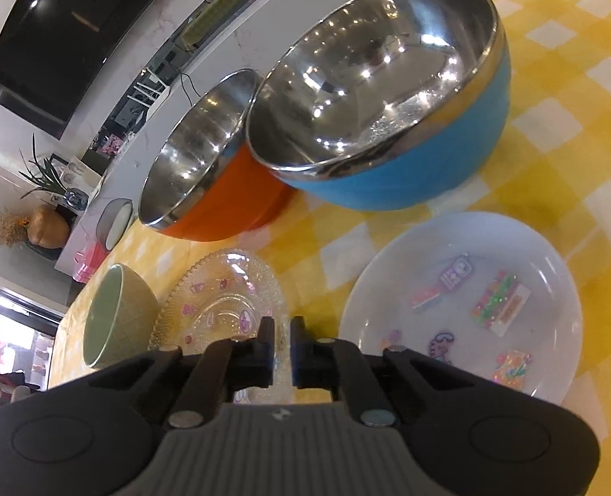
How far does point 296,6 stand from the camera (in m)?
1.120

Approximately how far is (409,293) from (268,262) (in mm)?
103

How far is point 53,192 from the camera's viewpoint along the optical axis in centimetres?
164.5

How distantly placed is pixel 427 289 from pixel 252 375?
0.084 meters

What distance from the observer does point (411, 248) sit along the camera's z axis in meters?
0.141

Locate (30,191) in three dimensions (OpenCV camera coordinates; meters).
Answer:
(-1.906, -0.402, 1.661)

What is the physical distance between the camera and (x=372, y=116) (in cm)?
15.7

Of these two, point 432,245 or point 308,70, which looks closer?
point 432,245

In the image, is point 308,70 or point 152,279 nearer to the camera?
point 308,70

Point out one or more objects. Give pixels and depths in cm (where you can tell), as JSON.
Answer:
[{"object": "blue steel-lined bowl", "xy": [397, 172], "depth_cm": 10.3}, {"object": "orange bowl", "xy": [218, 206], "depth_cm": 18.0}, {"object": "small white plate", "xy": [463, 302], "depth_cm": 12.2}, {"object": "green bowl", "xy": [114, 316]}]

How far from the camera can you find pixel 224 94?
0.223 meters

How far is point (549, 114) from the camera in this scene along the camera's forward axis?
0.124 m

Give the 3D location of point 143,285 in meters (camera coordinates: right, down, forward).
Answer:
(-0.135, 0.032, 0.249)

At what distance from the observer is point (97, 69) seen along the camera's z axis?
1.248 metres

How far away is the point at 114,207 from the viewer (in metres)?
1.345

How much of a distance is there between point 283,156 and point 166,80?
170.1 cm

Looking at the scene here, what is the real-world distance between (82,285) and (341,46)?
2.774 m

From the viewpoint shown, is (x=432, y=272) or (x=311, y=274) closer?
(x=432, y=272)
